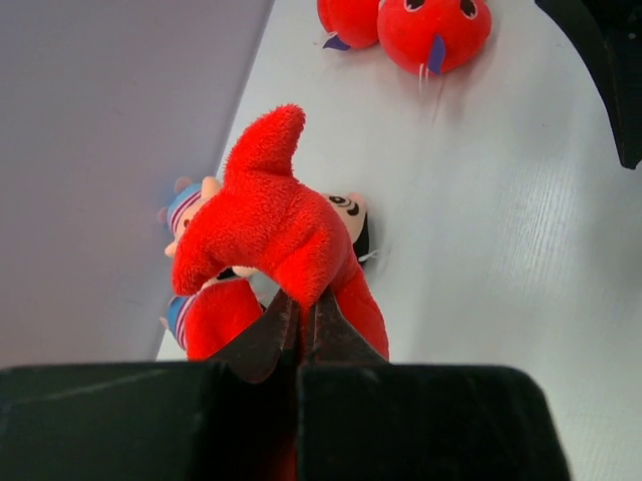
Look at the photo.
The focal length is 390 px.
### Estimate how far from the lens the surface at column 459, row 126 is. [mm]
448

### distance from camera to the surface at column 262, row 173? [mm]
123

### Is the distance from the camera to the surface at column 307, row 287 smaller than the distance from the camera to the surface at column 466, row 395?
no

